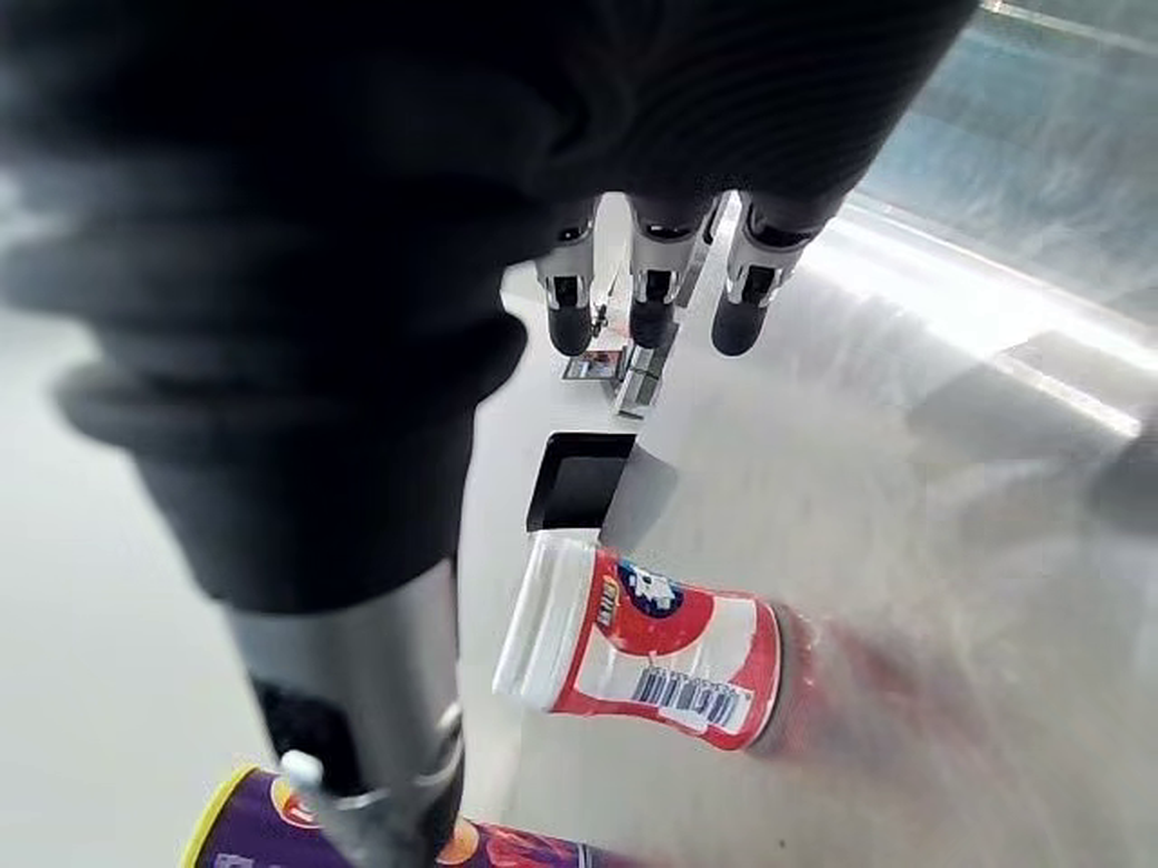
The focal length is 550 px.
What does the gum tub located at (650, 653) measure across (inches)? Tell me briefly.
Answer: The real width of the gum tub located at (650, 653) is roughly 2.1 inches.
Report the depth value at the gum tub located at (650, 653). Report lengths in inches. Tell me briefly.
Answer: Measured from the camera, the gum tub located at (650, 653) is 8.1 inches away.
